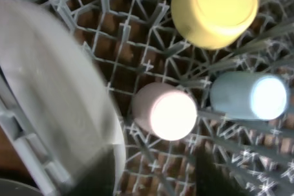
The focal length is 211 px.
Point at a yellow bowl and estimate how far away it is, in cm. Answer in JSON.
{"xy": [215, 5], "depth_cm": 26.8}
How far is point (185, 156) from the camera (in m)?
0.334
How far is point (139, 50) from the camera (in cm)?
33.2
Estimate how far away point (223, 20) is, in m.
0.269
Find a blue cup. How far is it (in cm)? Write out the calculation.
Pixel: (249, 96)
Opposite edges: (248, 119), (251, 72)
Span in pixels = √((251 − 248)² + (119 − 72)²) = 47 px
True span ≈ 6.2 cm
Depth = focal length × true span / span in pixels = 211 × 6.2 / 47 = 27.8 cm
